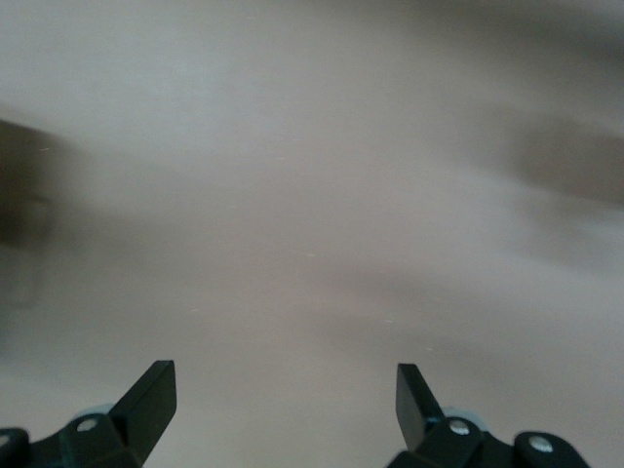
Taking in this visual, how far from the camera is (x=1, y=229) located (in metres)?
0.557

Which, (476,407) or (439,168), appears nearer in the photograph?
(439,168)

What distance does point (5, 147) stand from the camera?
0.537 metres

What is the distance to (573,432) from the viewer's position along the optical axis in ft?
1.968

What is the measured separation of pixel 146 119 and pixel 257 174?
174 millimetres

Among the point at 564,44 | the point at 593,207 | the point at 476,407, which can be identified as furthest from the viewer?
the point at 476,407

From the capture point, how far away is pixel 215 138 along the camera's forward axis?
0.533m

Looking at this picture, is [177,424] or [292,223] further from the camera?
[177,424]

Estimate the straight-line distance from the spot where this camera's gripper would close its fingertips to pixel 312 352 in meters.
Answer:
0.437

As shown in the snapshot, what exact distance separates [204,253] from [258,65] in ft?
0.909

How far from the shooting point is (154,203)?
549 millimetres

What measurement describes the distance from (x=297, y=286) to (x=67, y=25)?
1.578ft

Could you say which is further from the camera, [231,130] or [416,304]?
[416,304]

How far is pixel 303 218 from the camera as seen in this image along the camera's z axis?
550 mm

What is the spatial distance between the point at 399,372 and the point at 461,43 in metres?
0.508

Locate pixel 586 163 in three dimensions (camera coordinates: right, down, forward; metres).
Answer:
(0.387, -0.103, 0.531)

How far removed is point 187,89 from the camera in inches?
20.56

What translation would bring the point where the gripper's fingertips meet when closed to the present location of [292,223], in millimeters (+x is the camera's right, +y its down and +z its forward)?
(-22, -77, 387)

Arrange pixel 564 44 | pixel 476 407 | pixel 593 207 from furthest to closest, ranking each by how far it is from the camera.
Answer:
pixel 476 407 → pixel 593 207 → pixel 564 44

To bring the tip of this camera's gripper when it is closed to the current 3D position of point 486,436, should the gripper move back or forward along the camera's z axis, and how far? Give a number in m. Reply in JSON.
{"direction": "back", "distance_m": 0.060}

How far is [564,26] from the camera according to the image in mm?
503

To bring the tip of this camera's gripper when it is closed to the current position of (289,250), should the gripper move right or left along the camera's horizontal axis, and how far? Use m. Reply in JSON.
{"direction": "left", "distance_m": 0.027}

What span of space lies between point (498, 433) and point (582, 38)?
1.957 ft

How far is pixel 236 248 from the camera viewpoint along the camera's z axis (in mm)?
558

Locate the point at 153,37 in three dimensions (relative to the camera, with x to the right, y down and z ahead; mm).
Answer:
(-220, -271, 511)

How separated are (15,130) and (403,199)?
1.848ft

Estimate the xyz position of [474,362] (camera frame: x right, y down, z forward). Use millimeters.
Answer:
(248, 197, 582)
